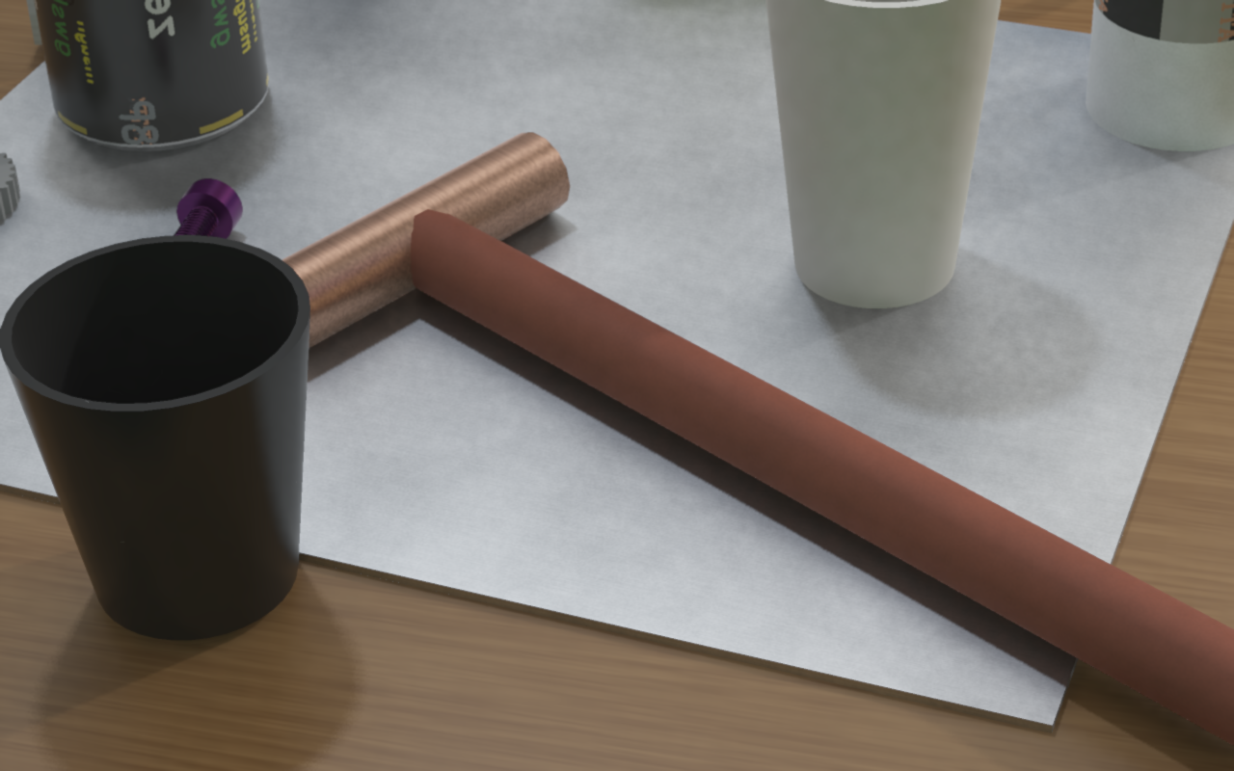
Question: Given the cup seen at x=181, y=468 and the spot at pixel x=1025, y=425, return the one closer to the camera.
Answer: cup seen at x=181, y=468

Question: Determine whether the spot at pixel x=994, y=71 is positioned farther from the camera than the hammer seen at x=758, y=425. Write 1 for yes and 0 for no.
Answer: 1

Question: So which is further, the spot at pixel x=360, y=423 or the spot at pixel x=29, y=158?
Answer: spot at pixel x=29, y=158

Question: How far back from the lens is the spot at pixel x=96, y=380 (centimetres)? Leave out the unit.
Answer: 69.5

